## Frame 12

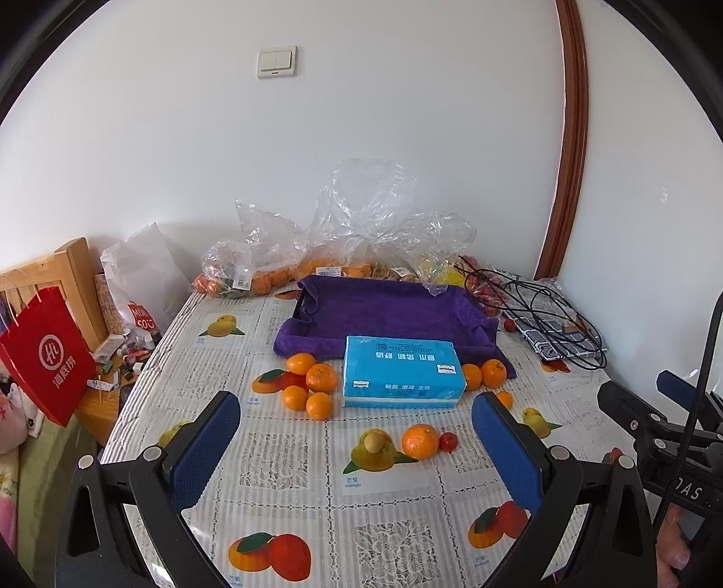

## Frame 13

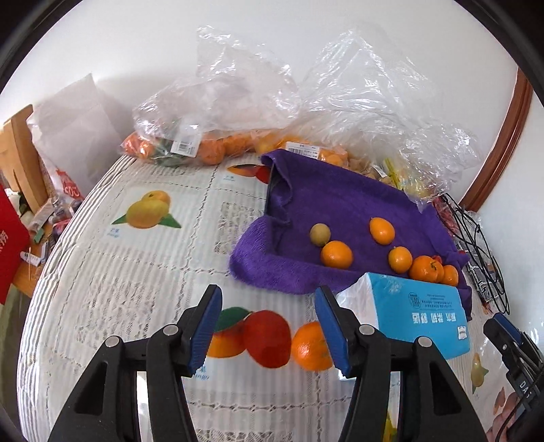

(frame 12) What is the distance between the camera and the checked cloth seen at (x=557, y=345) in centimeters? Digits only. 45.3
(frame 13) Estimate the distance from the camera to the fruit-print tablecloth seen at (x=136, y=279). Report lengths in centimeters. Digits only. 16.6
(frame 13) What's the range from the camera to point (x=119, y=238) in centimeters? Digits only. 18.6
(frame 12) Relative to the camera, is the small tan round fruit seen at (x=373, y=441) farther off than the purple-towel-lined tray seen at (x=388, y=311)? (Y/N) N
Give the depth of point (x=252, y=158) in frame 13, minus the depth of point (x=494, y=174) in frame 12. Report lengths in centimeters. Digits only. -24.7
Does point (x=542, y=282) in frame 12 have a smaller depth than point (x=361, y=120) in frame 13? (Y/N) N
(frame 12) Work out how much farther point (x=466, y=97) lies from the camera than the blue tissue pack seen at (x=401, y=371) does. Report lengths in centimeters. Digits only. 14.4
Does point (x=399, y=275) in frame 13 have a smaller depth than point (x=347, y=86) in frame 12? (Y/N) Y
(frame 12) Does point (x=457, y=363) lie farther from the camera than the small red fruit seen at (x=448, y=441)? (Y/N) Y
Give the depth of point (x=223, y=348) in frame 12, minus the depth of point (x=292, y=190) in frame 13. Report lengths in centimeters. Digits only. 13.0
